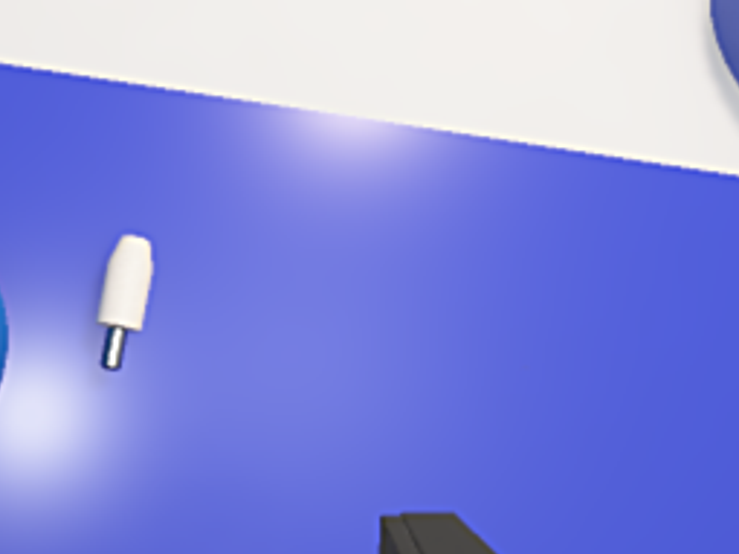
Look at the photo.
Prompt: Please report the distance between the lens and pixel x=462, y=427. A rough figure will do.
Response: 10 inches.

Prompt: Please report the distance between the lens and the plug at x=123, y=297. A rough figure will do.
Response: 8 inches.

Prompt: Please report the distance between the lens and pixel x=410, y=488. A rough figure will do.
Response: 10 inches.

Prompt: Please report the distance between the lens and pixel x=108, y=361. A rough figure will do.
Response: 8 inches.

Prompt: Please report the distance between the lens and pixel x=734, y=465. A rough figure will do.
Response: 11 inches.

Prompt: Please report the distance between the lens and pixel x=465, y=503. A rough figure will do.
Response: 10 inches.

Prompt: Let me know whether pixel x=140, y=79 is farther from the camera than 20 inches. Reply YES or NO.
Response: NO.

